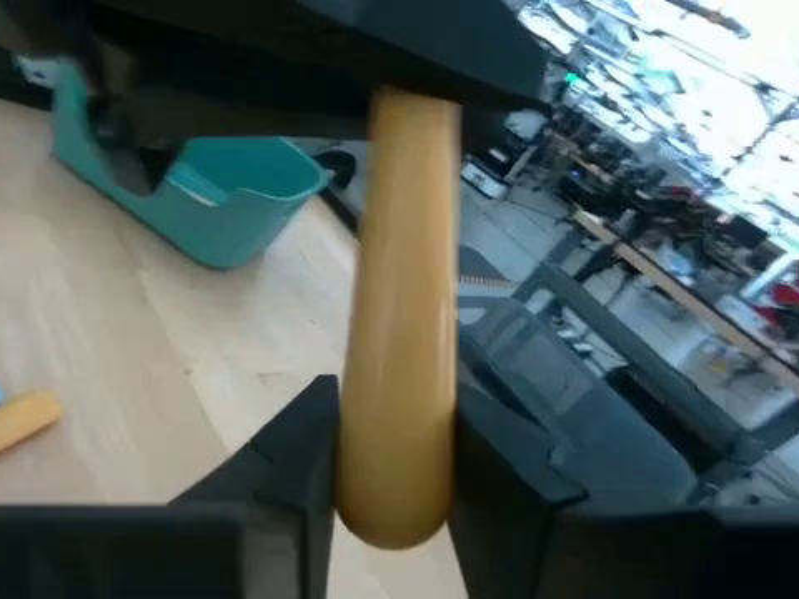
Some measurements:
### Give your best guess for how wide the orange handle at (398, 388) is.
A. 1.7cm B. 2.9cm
A

